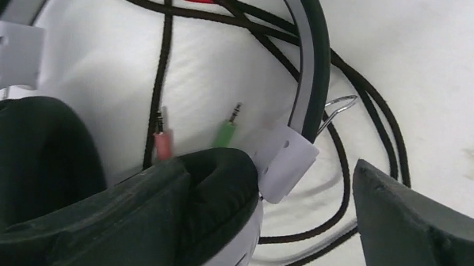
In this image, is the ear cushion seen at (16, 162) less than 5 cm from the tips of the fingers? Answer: no
